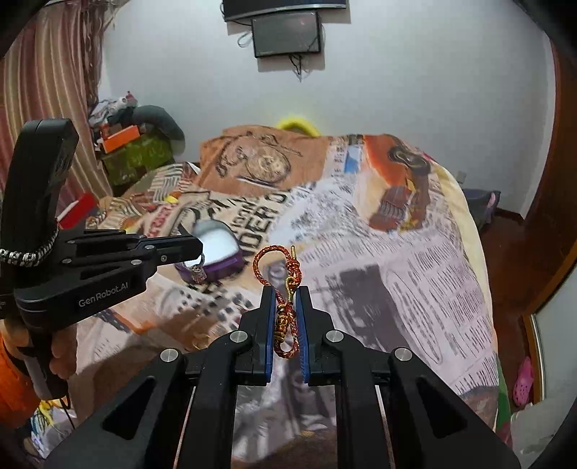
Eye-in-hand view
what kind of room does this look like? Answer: a bedroom
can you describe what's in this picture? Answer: a black gripper with a twisted red and gold cord in front of it points at a bed with a printed cover, while a hand holds a black camcorder on the left and a pile of things sits by the curtain.
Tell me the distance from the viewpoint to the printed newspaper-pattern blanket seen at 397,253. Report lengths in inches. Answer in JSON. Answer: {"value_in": 10.8}
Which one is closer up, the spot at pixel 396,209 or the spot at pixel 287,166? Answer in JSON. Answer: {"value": "spot at pixel 396,209"}
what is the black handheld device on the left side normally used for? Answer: recording video
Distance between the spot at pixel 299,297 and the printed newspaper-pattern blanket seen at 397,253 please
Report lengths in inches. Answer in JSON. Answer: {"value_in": 8.7}
